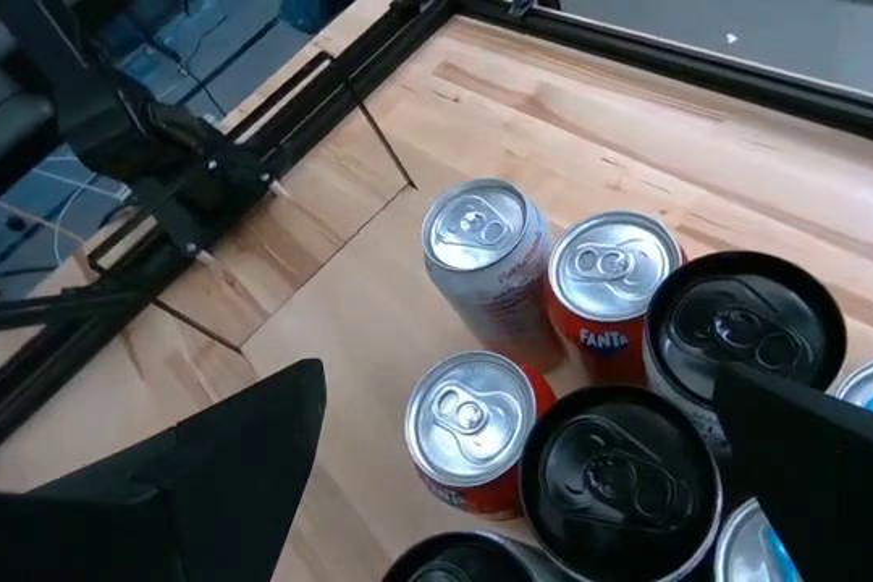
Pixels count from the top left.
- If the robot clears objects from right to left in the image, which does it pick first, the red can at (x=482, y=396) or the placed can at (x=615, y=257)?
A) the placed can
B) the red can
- A)
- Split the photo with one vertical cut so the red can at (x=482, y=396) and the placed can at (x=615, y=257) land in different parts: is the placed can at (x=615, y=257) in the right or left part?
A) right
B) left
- A)
